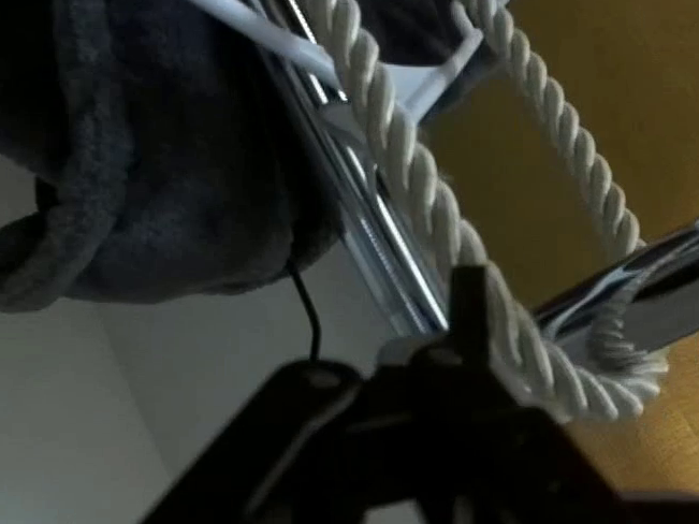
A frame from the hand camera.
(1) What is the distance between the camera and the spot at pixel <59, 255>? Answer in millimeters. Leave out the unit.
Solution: 228
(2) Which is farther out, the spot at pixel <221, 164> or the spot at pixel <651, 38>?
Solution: spot at pixel <651, 38>
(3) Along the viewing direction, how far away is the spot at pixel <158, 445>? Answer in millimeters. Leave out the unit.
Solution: 1463
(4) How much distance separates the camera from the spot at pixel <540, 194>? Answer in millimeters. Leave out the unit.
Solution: 829
